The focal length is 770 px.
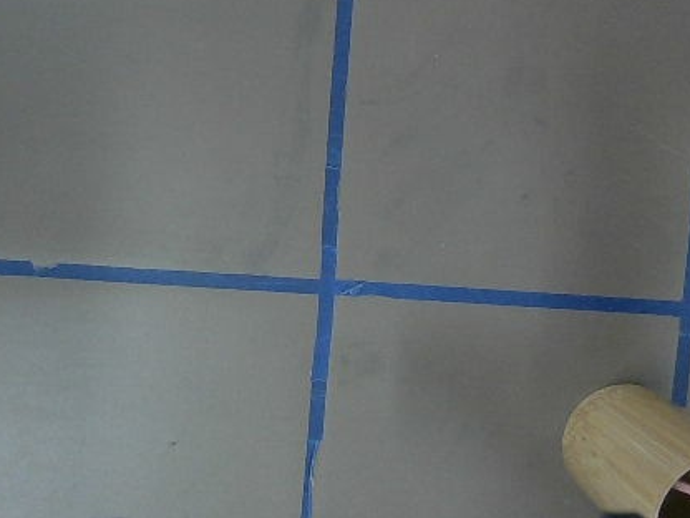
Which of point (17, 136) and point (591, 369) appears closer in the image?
point (17, 136)

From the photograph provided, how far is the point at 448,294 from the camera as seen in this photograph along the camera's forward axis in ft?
1.655

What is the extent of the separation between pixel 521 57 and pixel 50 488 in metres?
0.416

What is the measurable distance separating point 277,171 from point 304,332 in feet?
0.348

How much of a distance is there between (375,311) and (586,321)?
138 millimetres

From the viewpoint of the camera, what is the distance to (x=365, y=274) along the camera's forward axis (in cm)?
50.0

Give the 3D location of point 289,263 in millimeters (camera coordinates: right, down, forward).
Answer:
(-36, 3, 496)

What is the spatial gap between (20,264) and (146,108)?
13.0 cm

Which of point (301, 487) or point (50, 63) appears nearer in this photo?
point (50, 63)

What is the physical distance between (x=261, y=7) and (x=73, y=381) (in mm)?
269

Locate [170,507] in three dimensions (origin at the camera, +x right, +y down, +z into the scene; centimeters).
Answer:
(-11.6, 16.5, 50.7)

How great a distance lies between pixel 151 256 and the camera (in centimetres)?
49.0

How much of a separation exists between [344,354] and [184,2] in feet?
0.810

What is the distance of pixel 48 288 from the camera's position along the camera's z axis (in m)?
0.488

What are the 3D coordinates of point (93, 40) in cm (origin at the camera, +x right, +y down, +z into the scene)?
(-15.9, -13.8, 47.5)

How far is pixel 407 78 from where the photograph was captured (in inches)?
19.26

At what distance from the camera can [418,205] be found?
1.633 feet

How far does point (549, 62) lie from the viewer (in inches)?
19.44

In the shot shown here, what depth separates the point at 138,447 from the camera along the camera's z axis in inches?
19.74

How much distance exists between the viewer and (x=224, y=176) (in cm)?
48.8
